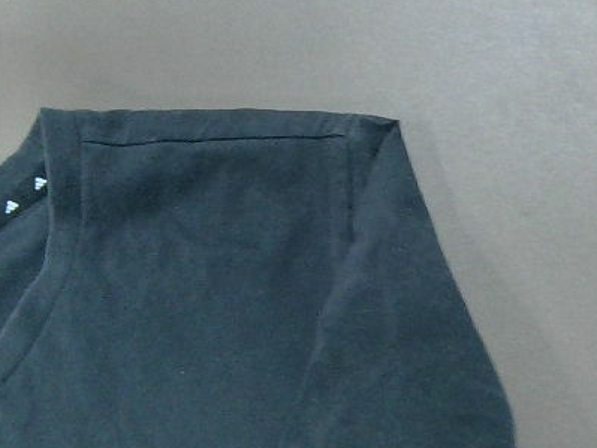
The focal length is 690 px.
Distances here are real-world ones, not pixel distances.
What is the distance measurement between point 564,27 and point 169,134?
0.567 feet

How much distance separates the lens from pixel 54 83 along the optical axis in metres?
0.347

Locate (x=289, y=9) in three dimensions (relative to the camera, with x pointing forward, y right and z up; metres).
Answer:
(0.317, -0.004, 0.096)

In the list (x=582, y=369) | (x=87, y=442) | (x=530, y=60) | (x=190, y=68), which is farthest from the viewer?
(x=190, y=68)

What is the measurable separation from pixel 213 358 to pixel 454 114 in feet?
0.466

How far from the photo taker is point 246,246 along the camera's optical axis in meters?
0.295

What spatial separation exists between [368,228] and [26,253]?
161 mm

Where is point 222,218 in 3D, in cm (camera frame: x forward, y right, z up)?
(30.1, -3.3, 0.2)

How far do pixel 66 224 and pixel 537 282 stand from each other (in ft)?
0.676

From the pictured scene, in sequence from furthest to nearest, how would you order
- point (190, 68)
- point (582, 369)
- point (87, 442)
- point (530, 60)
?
point (190, 68) → point (87, 442) → point (530, 60) → point (582, 369)

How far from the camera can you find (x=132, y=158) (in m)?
0.314

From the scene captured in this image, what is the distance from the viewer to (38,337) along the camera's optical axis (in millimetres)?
315

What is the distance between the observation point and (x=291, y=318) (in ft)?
0.927

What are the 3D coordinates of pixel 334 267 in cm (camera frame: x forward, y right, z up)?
(28.1, 1.5, -1.8)

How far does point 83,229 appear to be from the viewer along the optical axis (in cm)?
31.9

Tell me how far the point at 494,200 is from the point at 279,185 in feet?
0.295

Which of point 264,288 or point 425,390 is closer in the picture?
point 425,390

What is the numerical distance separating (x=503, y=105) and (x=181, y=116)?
0.139m

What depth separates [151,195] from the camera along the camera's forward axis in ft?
1.023

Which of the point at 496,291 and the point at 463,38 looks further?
the point at 463,38

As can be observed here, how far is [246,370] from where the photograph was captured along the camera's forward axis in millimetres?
284

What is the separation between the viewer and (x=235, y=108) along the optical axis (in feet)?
1.033

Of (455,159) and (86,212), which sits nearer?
(455,159)
